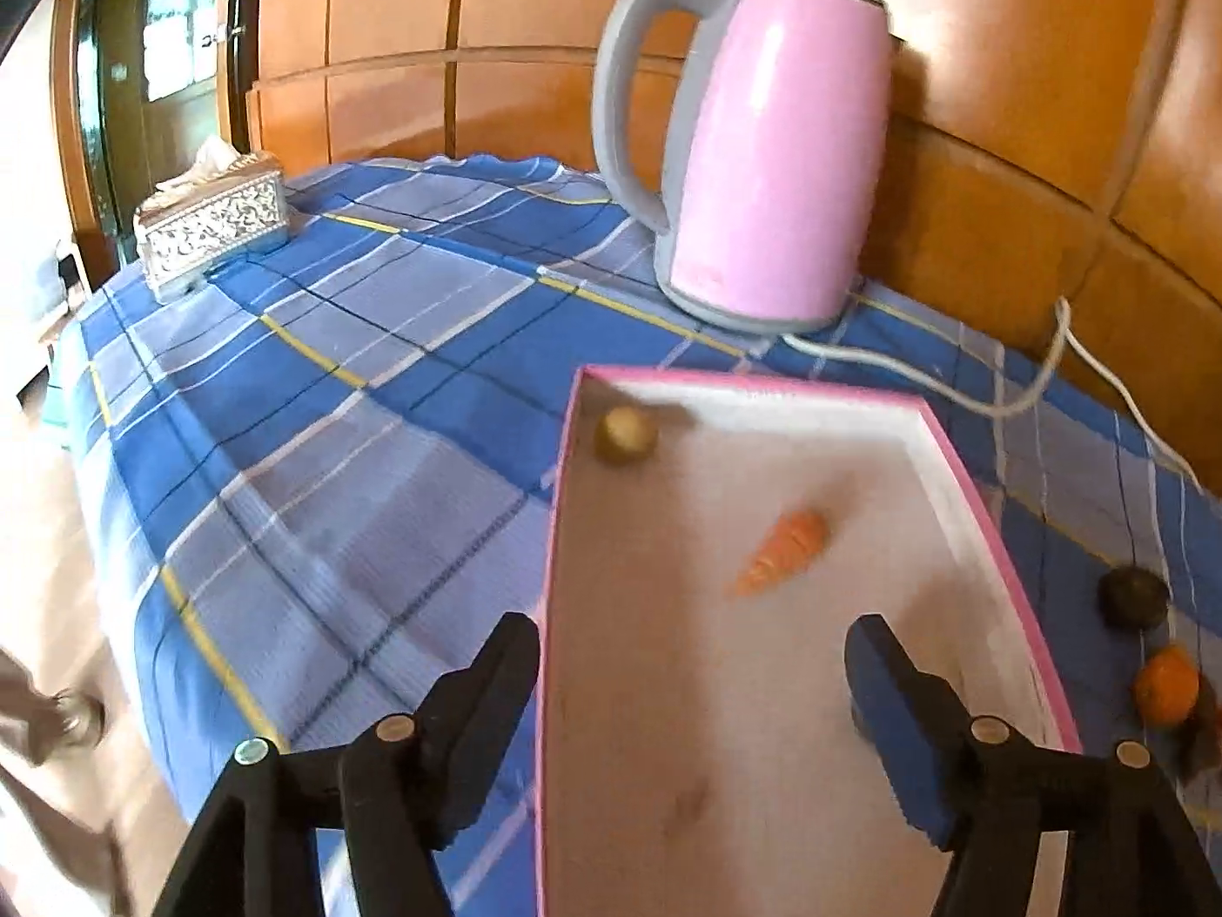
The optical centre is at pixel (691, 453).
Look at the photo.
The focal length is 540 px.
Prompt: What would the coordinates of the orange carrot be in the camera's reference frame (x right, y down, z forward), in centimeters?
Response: (4.3, 2.4, 20.7)

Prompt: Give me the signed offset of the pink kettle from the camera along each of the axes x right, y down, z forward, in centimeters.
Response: (4.9, -20.0, 24.6)

